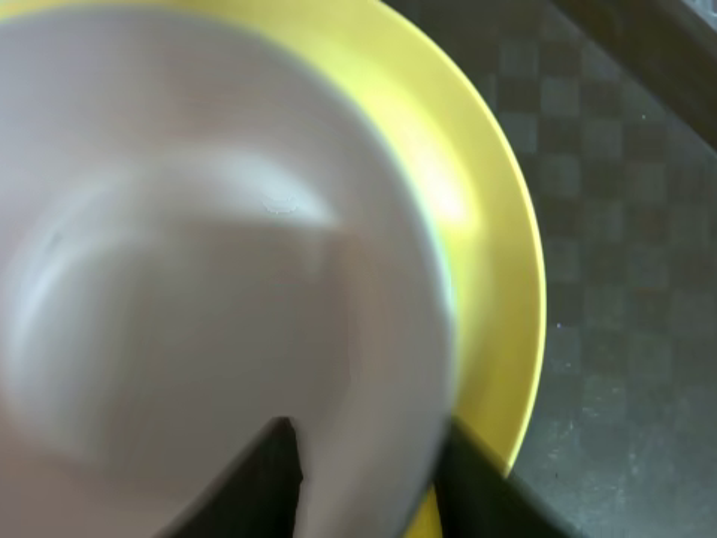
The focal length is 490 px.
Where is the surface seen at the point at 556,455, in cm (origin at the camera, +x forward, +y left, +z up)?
(13.0, -5.3, -5.0)

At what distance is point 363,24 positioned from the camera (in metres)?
0.135

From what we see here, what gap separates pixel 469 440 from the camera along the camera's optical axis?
0.080 meters

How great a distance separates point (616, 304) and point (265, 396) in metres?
0.103

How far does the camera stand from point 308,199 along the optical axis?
142 mm

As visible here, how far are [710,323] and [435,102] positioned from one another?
9.9 cm

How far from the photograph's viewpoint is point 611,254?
0.139 metres

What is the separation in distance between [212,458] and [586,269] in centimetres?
11.9

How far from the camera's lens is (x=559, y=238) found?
0.141 m

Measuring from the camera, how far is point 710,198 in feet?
0.462

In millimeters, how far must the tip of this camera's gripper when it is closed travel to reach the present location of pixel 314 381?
44

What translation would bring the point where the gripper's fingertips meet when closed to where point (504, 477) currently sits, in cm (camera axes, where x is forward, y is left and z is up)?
(-2.8, -2.1, 0.5)

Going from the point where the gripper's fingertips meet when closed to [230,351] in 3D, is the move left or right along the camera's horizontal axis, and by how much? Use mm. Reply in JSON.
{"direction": "left", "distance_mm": 36}

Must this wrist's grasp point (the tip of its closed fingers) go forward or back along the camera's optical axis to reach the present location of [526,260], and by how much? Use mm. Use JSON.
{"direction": "forward", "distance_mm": 25}

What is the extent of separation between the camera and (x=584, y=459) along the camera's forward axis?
0.426 feet

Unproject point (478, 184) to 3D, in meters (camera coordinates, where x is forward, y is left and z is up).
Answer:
(0.129, -0.032, 0.022)

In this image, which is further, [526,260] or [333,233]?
[333,233]

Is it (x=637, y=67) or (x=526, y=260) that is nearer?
(x=526, y=260)

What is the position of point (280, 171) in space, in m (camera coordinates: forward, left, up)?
(0.142, 0.023, 0.029)

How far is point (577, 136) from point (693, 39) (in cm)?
4.5

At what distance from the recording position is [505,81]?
0.150 metres

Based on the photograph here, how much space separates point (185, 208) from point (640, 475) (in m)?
0.147

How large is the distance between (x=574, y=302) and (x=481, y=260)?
0.033 metres

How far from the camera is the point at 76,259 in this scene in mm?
144
